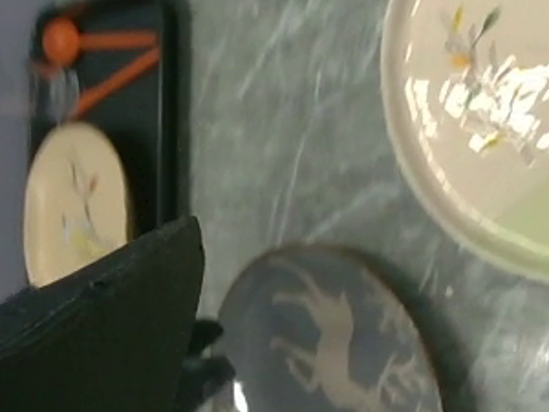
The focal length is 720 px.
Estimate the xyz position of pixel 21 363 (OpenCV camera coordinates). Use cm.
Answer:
(-2.8, 1.7, 8.8)

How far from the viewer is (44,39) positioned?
74.4 cm

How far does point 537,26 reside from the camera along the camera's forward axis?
0.316 m

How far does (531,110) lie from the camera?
322mm

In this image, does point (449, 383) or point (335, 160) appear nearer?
point (449, 383)

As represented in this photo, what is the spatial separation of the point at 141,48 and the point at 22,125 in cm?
22.2

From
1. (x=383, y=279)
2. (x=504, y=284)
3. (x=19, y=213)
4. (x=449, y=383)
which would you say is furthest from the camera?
(x=19, y=213)

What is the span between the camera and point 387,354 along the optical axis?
435 mm

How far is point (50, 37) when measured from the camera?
736 millimetres

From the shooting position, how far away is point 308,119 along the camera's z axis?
1.624 feet

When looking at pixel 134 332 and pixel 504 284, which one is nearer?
pixel 134 332

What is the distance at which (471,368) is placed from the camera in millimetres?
403

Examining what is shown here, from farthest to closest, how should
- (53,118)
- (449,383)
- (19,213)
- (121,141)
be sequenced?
(19,213) → (53,118) → (121,141) → (449,383)

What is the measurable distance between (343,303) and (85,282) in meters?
0.358

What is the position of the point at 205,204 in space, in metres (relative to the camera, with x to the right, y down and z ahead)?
(-0.052, -0.002, 0.587)

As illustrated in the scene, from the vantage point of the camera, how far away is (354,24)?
45.8 centimetres

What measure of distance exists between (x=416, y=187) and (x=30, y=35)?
569 millimetres

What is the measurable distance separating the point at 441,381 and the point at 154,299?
1.066 ft

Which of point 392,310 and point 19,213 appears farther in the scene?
point 19,213

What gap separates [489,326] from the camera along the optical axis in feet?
1.285

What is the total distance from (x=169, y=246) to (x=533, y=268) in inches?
9.09

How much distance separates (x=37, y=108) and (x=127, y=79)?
14.2cm

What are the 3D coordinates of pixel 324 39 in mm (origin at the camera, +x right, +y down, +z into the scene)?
(34, -112, 479)
